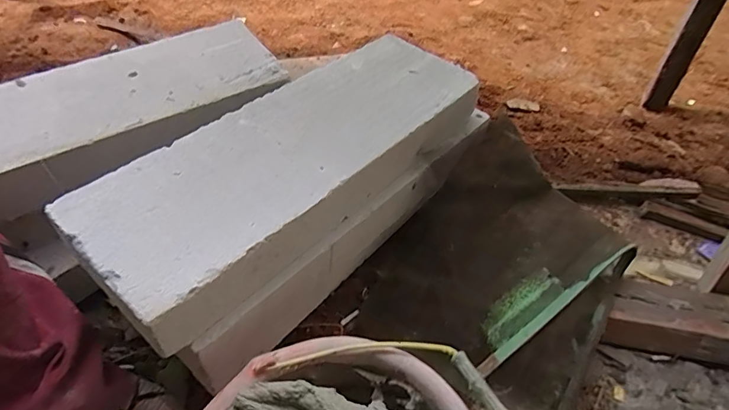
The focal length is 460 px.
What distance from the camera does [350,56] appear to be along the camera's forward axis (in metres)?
0.779

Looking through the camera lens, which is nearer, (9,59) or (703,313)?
(703,313)

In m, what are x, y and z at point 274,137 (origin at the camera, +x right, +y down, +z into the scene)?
(-0.118, -0.088, 0.598)

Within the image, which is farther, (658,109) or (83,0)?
(83,0)

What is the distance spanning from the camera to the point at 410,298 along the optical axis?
70.4 cm

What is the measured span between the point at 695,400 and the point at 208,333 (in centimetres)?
69.9

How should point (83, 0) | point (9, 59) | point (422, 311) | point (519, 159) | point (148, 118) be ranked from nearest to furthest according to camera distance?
point (148, 118)
point (422, 311)
point (519, 159)
point (9, 59)
point (83, 0)

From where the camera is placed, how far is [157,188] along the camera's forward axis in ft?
1.722

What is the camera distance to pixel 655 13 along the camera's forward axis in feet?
5.522

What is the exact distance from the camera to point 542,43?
1469mm

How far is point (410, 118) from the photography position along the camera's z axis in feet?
2.121

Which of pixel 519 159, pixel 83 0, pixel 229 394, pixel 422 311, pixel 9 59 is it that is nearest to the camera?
pixel 229 394

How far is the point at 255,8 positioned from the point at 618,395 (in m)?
1.477

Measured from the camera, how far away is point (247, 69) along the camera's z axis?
27.80 inches

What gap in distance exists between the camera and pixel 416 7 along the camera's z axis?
1582 mm

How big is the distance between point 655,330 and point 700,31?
854 mm

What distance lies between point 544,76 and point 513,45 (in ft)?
0.563

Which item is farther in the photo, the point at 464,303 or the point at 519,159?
the point at 519,159

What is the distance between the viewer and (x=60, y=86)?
67.6 cm

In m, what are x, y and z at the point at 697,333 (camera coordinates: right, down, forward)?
(0.501, 0.193, 0.687)

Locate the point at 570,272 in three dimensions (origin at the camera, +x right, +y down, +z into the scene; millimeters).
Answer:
(327, 107, 727)

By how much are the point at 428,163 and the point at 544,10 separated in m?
1.294

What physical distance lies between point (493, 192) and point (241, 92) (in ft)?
1.757
